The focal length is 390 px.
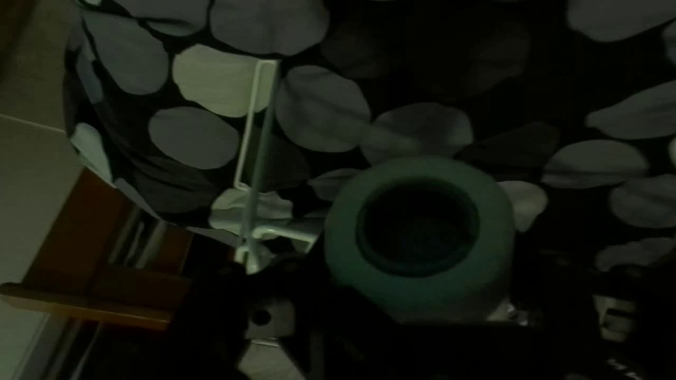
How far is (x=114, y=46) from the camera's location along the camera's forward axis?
12.92 inches

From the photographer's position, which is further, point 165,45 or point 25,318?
point 25,318

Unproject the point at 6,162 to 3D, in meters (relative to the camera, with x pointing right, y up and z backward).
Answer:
(-1.125, 0.099, -1.304)

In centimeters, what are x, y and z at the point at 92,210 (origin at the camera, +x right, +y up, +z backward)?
(-35.8, -2.7, -55.8)

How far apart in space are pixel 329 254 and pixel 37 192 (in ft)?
5.114

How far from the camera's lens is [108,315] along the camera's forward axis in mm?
509

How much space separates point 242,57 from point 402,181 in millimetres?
248

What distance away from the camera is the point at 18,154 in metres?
1.325

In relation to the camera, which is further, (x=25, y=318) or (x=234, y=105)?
(x=25, y=318)

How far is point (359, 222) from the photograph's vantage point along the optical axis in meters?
0.130

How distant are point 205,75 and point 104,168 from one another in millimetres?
294

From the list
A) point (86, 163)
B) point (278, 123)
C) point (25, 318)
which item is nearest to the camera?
point (278, 123)

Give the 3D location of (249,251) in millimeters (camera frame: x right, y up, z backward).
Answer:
(-56, -36, -234)

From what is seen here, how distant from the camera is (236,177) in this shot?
473 mm

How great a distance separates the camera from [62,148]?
4.540 feet

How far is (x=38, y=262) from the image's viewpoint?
50.8cm

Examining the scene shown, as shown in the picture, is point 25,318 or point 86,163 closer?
point 86,163

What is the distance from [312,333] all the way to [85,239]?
1.839 feet

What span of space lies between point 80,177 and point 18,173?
100.9cm

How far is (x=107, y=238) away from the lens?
54.8 centimetres

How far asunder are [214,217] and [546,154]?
396 millimetres

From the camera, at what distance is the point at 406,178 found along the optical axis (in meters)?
0.138

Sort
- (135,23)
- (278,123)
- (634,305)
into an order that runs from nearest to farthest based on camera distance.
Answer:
(634,305), (135,23), (278,123)
